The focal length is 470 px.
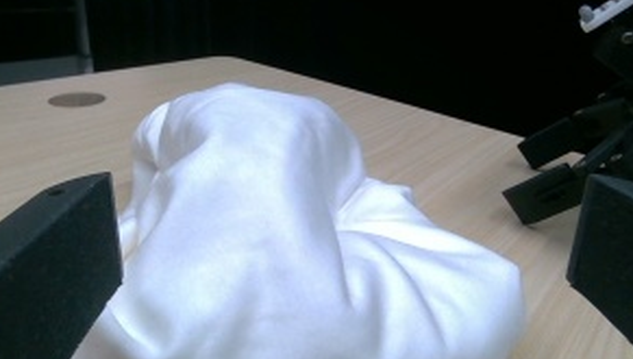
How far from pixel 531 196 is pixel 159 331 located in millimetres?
222

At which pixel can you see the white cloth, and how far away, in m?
[277, 266], 0.144 m

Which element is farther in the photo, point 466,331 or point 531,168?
point 531,168

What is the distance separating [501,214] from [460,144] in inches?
4.58

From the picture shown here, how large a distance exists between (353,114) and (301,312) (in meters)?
0.336

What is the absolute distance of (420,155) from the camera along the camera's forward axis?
0.377 meters

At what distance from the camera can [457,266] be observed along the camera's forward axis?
6.97 inches

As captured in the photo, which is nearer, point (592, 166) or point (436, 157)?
point (592, 166)

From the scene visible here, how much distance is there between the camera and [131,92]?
465 millimetres

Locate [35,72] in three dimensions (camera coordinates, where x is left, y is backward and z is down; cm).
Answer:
(115.1, -187.4, -43.7)

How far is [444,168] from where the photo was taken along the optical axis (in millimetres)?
357

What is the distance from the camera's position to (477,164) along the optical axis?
36.8cm

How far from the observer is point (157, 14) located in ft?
7.946

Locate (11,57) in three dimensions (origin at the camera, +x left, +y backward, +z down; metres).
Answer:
(1.280, -1.912, -0.512)

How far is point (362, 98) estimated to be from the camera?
50.4 cm

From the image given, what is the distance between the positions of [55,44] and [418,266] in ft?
7.443

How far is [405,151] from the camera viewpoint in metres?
0.381

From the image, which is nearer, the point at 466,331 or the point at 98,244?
the point at 98,244
